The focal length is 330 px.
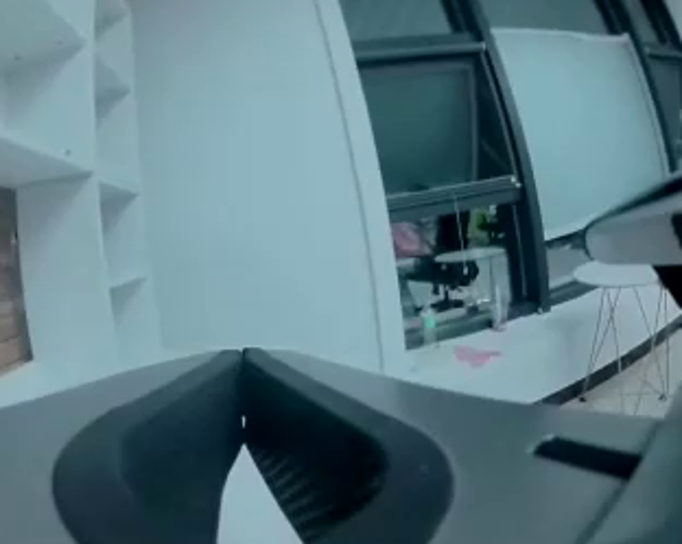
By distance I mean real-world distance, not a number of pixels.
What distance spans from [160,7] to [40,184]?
1.05 metres

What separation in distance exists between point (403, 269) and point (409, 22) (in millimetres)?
1393

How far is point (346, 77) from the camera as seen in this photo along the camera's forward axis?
1.19 meters

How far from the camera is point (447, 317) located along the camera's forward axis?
1.76 metres

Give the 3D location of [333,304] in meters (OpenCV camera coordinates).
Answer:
(-0.027, 0.124, 1.279)

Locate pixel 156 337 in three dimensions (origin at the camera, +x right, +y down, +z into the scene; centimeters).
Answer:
(-51.6, 21.2, 86.3)

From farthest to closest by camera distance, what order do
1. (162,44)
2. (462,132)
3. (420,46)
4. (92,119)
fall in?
(462,132) > (420,46) > (162,44) > (92,119)

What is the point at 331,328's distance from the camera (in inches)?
50.69

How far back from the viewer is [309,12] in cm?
112.4

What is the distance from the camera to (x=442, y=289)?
173.8 cm

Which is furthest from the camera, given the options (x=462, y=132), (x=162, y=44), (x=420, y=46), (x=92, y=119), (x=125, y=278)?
(x=462, y=132)

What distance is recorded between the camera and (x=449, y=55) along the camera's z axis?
156.9cm

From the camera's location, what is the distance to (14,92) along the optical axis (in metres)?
0.43

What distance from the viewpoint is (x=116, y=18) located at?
2.214 ft

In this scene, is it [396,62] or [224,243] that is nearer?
[224,243]

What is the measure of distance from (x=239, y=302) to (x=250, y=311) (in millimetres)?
52

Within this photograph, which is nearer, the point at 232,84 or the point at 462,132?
the point at 232,84

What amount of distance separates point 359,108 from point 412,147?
1.687ft

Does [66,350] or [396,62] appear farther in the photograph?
[396,62]

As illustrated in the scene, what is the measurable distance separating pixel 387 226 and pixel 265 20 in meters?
0.98

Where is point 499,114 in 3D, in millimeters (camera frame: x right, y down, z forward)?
(887, -785, 1643)

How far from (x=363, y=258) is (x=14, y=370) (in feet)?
3.74

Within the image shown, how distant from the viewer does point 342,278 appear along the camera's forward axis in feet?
4.19
